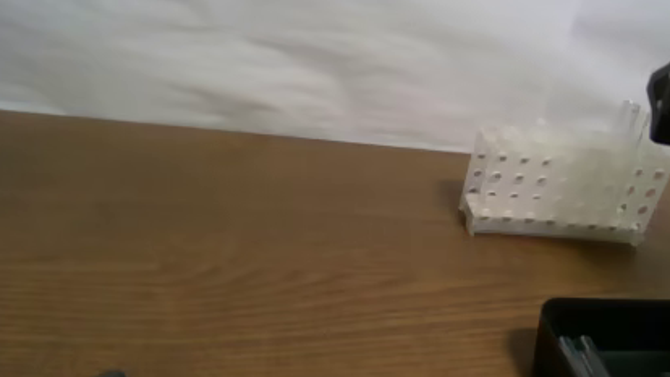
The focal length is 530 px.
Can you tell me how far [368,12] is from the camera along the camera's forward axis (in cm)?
58.2

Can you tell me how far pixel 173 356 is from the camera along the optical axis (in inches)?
12.98

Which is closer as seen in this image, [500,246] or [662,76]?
[662,76]

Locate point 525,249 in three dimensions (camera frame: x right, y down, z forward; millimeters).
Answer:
(178, 57, 474)

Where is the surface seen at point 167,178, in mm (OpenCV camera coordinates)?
(-161, -9, 530)

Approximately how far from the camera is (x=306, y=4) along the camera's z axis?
580mm

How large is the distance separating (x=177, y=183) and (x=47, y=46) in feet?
0.757

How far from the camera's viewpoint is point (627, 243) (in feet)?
1.648

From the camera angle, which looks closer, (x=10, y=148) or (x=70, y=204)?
(x=70, y=204)

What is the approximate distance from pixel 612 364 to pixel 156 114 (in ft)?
1.774

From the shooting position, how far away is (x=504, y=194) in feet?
1.563

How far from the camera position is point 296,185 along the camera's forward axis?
542mm

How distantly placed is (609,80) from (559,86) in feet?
0.207

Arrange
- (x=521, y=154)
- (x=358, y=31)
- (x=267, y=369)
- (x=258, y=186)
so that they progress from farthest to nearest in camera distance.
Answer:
1. (x=358, y=31)
2. (x=258, y=186)
3. (x=521, y=154)
4. (x=267, y=369)

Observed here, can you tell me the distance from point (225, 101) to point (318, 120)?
109mm

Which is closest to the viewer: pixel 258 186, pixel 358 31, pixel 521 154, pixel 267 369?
pixel 267 369

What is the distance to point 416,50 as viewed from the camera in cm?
60.2

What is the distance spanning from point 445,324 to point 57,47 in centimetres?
50.9

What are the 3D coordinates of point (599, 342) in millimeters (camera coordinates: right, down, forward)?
(188, 109, 350)

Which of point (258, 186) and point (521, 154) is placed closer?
point (521, 154)

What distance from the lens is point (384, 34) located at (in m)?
0.594

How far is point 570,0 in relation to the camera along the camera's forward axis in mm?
575

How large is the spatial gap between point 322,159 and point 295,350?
0.296m
